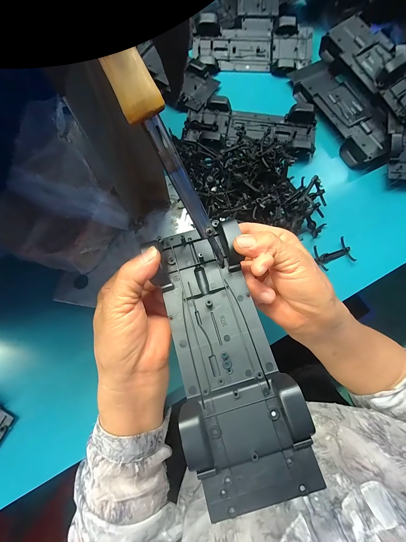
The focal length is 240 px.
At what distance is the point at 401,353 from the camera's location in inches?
11.10

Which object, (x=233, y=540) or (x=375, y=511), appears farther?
(x=233, y=540)

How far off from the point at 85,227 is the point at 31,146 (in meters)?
0.108

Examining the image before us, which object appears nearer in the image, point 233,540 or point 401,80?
point 233,540

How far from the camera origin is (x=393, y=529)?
160 millimetres

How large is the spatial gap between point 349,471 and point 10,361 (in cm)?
40.1

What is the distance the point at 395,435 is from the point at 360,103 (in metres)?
0.428

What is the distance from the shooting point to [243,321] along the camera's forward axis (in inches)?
7.25

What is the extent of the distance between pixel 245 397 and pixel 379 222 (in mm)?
349

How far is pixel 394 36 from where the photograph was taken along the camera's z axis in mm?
399

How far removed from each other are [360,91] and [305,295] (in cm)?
37.2

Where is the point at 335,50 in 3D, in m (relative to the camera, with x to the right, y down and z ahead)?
(0.205, -0.340, 0.367)

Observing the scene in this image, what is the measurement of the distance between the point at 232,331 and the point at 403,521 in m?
0.169

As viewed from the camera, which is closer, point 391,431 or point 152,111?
point 152,111

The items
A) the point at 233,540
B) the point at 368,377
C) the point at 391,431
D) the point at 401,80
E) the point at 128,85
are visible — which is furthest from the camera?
the point at 401,80

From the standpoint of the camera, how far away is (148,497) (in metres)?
0.225

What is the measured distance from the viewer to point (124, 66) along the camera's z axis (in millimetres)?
115

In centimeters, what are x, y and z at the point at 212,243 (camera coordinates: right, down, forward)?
(0.8, -2.2, 18.6)

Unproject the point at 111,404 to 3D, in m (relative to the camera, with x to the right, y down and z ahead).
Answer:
(-0.073, 0.106, 0.188)

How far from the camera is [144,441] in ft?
0.685

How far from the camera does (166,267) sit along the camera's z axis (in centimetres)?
20.2

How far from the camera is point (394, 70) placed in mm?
318

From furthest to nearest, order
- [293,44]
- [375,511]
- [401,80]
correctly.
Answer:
[293,44] > [401,80] > [375,511]
